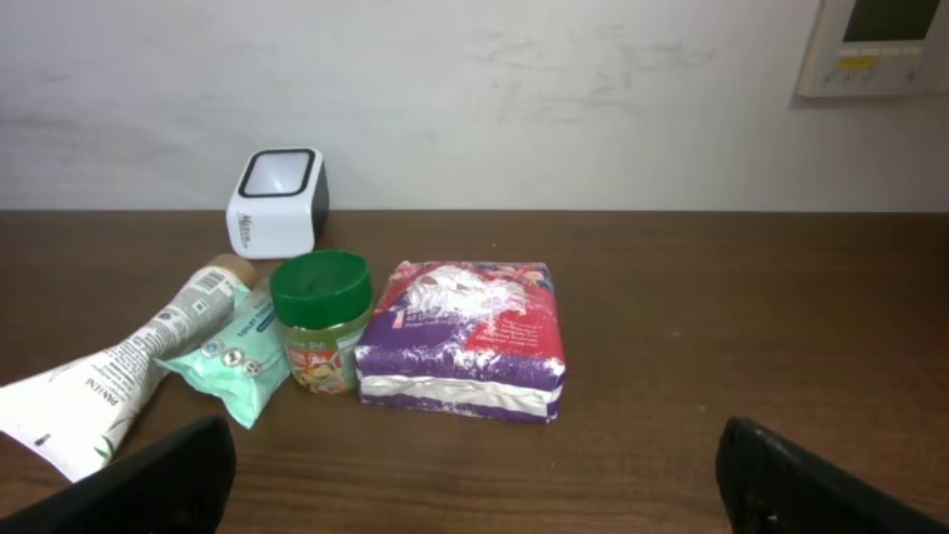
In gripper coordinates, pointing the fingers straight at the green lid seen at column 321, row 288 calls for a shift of 9.7 centimetres left and 7.0 centimetres down.
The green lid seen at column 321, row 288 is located 23.5 centimetres from the end effector's fingertips.
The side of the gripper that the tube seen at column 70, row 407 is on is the left.
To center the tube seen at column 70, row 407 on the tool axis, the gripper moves 23.4 centimetres left and 11.9 centimetres down.
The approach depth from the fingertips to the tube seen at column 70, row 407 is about 14.5 centimetres.
